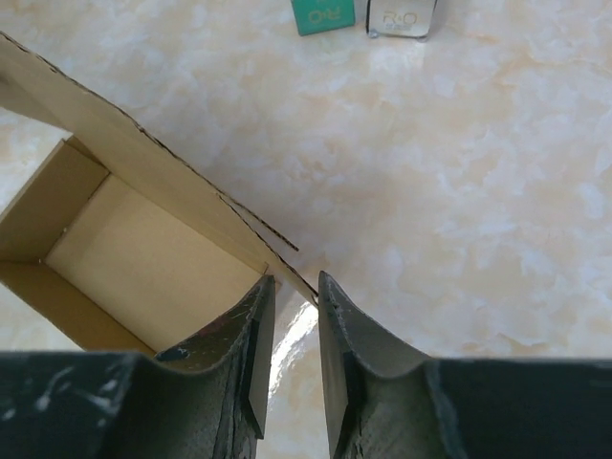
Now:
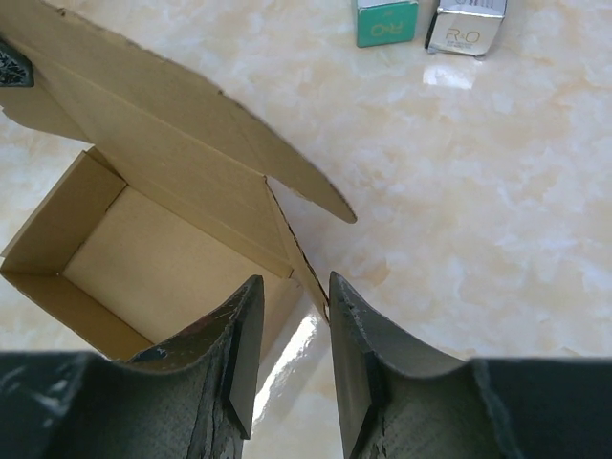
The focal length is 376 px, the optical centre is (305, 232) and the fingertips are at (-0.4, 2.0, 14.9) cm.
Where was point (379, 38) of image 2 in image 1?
[318, 25]
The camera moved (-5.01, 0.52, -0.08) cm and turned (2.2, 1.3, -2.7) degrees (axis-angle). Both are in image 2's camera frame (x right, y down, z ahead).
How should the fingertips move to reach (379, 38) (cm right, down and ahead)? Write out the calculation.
Match in image 1: (318, 25)
Lens distortion: small
Without the rotation = (318, 25) rotated by (-2.2, -1.3, 2.7) degrees = (318, 44)
Disparity in x = 318 - 379 = -61 px
Pixels from centre = 318 - 305 = 13 px
Depth = (focal length * move right - pixels from centre * move ahead) / disparity = (376 * (-5.01) - 13 * (-0.08)) / (-61) = (-1883.76 - (-1.04)) / (-61) = -1882.72 / (-61) = 30.9 cm
Right of the camera: about 6.1 cm
Down from the camera: about -16.2 cm
From the fingertips = (right, down, depth) - fingertips = (6.1, -16.2, 30.9) - (-0.4, 2.0, 14.9) = (6.5, -18.2, 16.0) cm
Between the fingers? no
